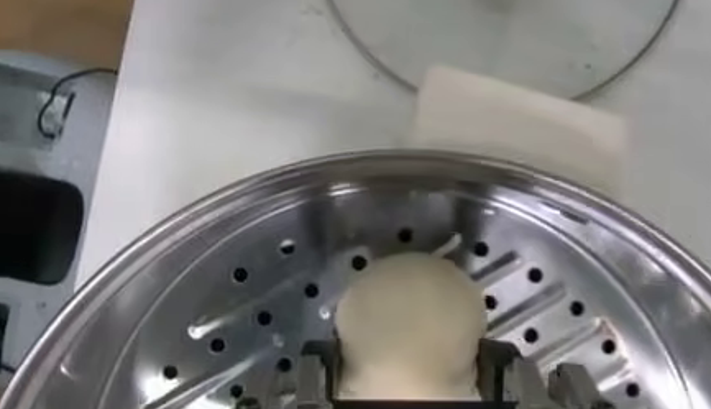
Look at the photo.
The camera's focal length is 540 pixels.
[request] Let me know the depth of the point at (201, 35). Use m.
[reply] 0.41 meters.
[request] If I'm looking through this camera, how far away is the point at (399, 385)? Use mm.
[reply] 213 millimeters.
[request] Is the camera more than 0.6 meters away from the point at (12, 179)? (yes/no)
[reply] Yes.
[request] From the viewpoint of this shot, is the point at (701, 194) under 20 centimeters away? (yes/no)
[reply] No.
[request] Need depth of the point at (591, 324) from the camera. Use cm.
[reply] 24 centimeters.
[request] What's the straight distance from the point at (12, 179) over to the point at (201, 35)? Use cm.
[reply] 60 centimeters.
